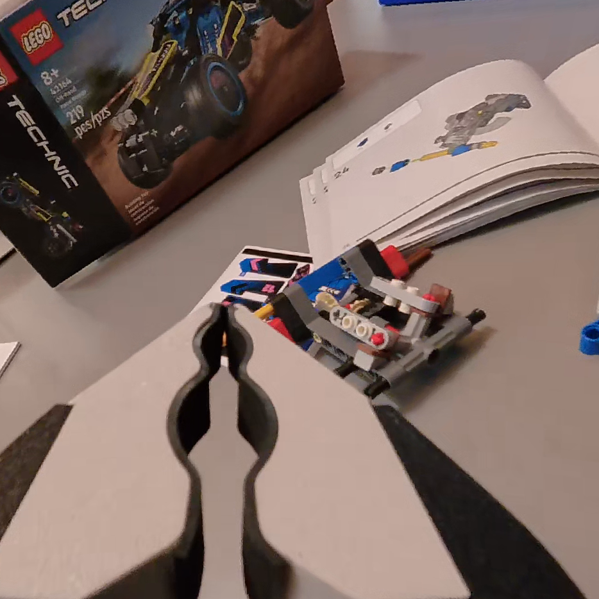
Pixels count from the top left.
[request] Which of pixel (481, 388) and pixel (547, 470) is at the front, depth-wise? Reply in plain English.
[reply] It looks like pixel (547, 470) is nearer.
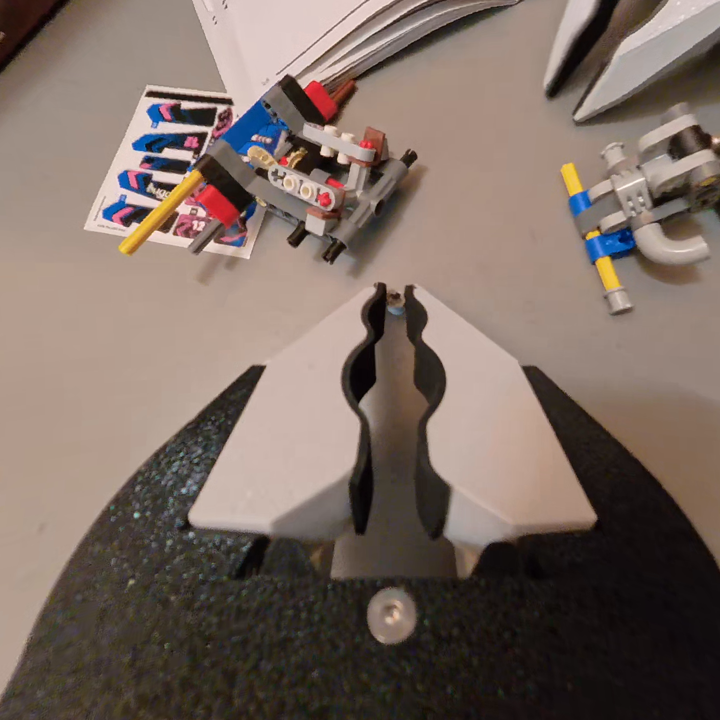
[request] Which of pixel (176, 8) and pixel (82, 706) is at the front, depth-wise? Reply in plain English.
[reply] It looks like pixel (82, 706) is nearer.
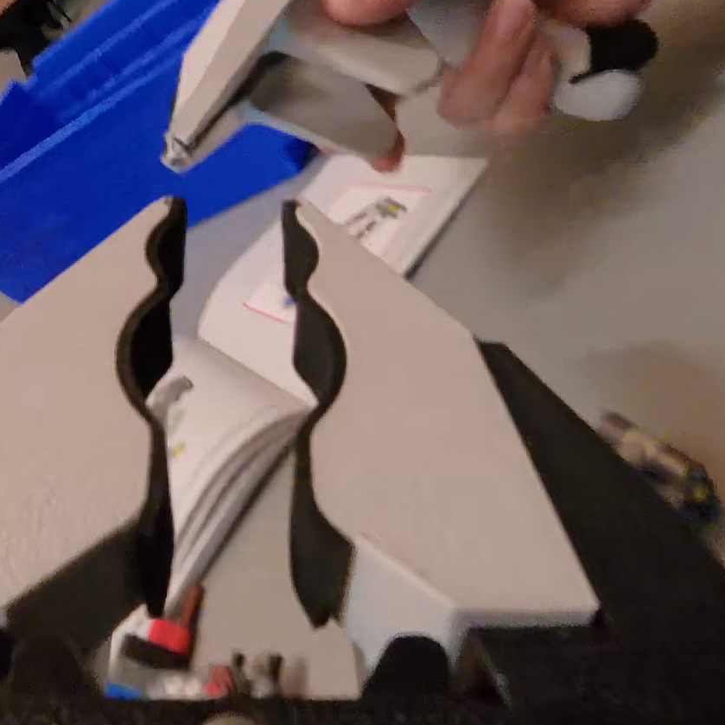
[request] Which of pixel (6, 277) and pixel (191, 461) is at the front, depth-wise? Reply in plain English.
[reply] It looks like pixel (191, 461) is nearer.
